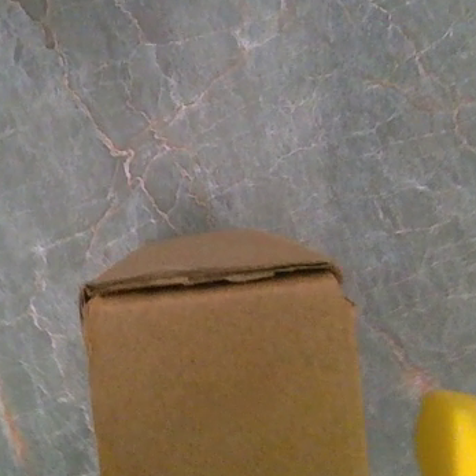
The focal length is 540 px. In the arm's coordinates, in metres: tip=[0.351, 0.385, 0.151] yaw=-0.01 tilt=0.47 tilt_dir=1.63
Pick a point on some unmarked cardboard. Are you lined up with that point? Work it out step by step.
Unmarked cardboard: at (227, 393)
Going straight down, the gripper lands at: (175, 419)
Error right in the image ≈ 0.008 m
Error up in the image ≈ 0.009 m
Image right, in the arm's axes = (cos(yaw), sin(yaw)) = (cos(-0.01), sin(-0.01)) = (1.000, -0.010)
Image up, in the arm's axes = (-sin(yaw), cos(yaw)) = (0.010, 1.000)
Move = error right · image right + error up · image up = 0.008 · (1.000, -0.010) + 0.009 · (0.010, 1.000) = (0.008, 0.009) m
Goal = tip + move = (0.351, 0.385) + (0.008, 0.009) = (0.359, 0.394) m
Distance to move = √(0.008² + 0.009²) = 0.012 m
Lined up (within 0.02 m)? 0.012 < 0.02, so yes
